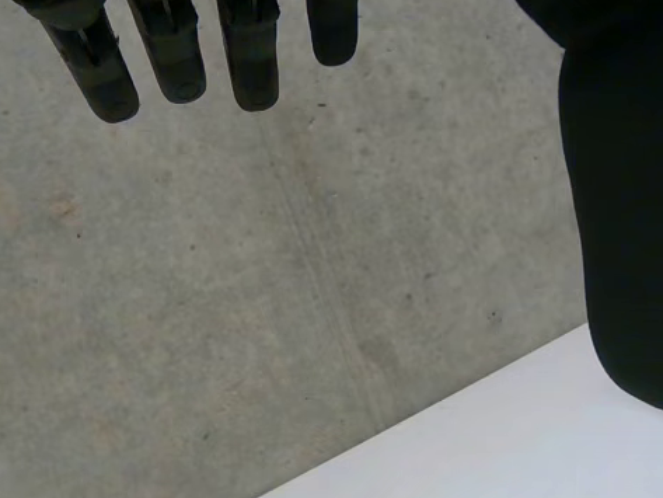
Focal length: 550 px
Pixel (513, 292) vs pixel (222, 293): is the first one farther from the camera? yep
Distance of pixel (432, 49) from the lens? roughly 74.4 centimetres
By how much does the camera's distance to pixel (398, 234) exceed its distance to pixel (9, 112)? roughly 12.8 centimetres
Order pixel (624, 442) and pixel (188, 284) by distance to the camera: which is closest? pixel (624, 442)
Could you tell me how far apart pixel (513, 292) and pixel (9, 112) really are? roughly 66.8 centimetres
